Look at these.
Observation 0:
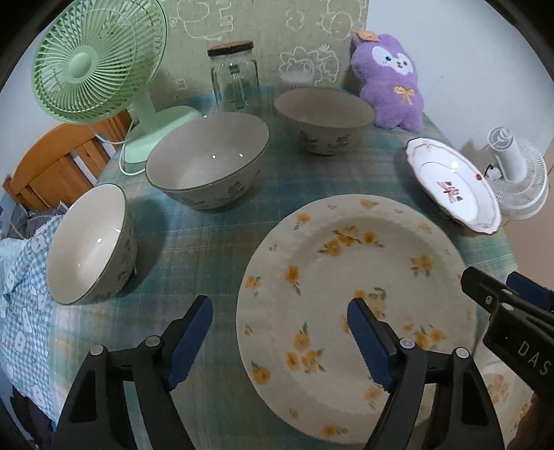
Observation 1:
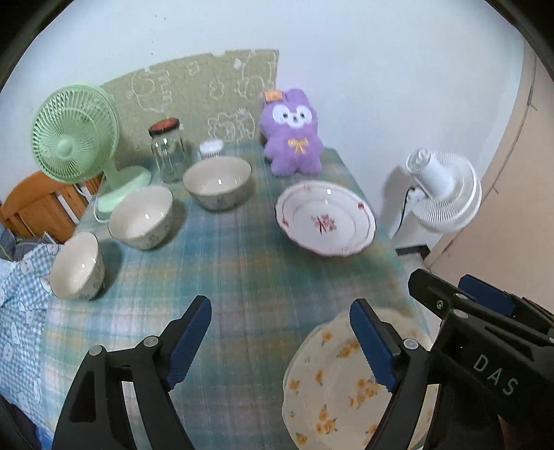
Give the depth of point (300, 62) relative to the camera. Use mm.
Around 375 mm.
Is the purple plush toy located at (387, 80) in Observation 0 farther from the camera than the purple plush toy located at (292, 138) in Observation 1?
Nope.
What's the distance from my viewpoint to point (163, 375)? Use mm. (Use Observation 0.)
Around 55 mm.
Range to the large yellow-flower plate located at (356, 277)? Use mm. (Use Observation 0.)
Around 171 mm.
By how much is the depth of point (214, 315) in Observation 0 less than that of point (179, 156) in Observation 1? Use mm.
230 mm.
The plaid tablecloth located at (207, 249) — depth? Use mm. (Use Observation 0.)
Around 200 mm.
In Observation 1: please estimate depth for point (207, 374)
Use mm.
Around 216 mm.
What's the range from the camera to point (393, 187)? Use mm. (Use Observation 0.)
Around 233 mm.
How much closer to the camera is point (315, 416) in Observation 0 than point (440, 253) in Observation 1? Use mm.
948 mm.
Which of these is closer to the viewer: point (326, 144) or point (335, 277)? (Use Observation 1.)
Point (335, 277).
